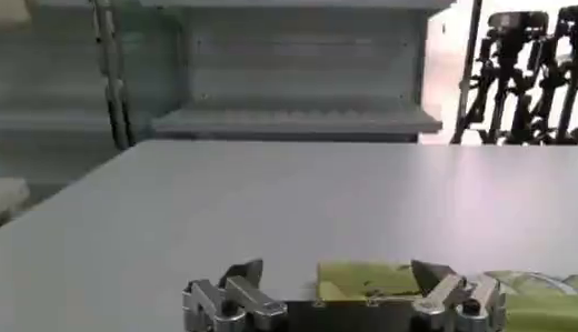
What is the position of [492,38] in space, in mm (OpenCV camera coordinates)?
(694, -435, 1205)

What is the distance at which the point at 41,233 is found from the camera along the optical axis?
1.324ft

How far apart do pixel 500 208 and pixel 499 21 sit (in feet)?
3.304

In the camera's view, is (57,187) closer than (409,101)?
No

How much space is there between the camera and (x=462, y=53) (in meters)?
1.389

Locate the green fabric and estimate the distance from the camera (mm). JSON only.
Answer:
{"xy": [560, 302], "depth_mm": 257}

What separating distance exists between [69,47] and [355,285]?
1.576 m

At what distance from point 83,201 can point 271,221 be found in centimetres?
24.5

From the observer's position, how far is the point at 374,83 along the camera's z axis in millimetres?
1423

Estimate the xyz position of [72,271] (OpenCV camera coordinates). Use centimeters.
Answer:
(-19.2, 9.4, 33.7)

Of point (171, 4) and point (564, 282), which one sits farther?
point (171, 4)

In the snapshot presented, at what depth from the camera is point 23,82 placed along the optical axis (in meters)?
1.529

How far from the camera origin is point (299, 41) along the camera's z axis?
4.576ft

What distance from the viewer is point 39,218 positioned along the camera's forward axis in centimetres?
43.7

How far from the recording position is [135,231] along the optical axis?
0.400 m

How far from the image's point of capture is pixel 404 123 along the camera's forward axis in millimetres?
1098

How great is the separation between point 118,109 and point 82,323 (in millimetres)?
881

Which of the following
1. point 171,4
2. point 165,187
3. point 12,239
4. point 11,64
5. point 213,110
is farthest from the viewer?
point 11,64
